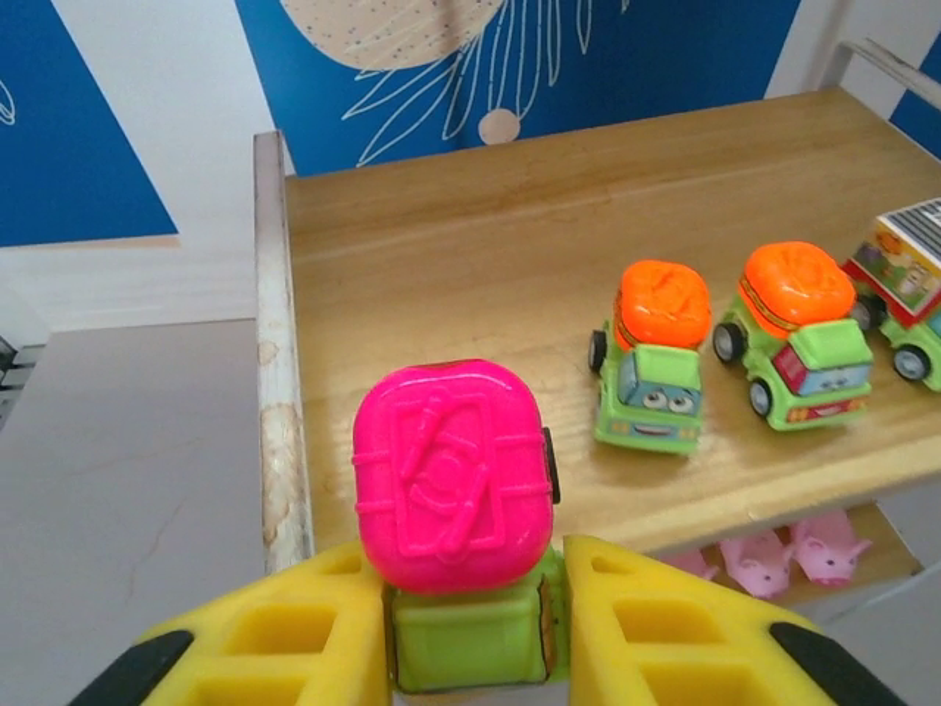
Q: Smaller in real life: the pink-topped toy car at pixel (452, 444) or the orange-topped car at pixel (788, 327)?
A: The pink-topped toy car.
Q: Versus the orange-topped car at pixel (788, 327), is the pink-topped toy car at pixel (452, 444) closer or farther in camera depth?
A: Closer.
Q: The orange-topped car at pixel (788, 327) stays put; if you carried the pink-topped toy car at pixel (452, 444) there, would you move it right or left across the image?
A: Right.
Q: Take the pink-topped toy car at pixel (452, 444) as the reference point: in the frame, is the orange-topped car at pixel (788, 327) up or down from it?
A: Up.
